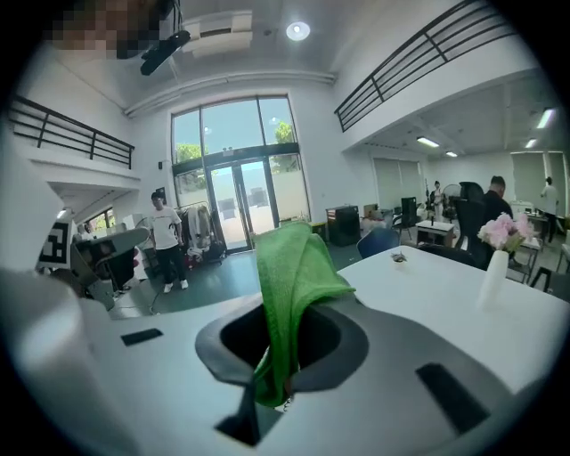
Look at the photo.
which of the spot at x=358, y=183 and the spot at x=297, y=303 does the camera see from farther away spot at x=358, y=183
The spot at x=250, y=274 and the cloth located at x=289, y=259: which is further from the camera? spot at x=250, y=274
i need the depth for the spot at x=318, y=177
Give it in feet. 10.8
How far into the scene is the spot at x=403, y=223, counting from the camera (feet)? 10.8
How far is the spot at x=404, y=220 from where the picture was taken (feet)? 11.0
